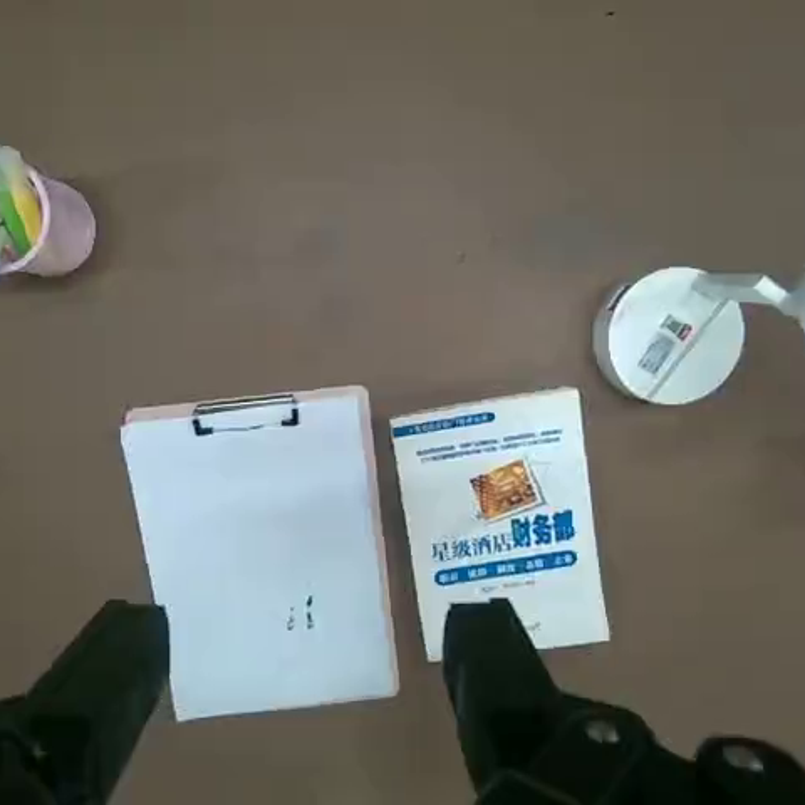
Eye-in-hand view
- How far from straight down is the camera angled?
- 9°
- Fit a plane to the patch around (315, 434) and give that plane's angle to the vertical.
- 89°
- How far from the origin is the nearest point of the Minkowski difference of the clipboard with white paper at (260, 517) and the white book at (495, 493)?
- 2 cm
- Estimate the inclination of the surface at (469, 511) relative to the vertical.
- 88°
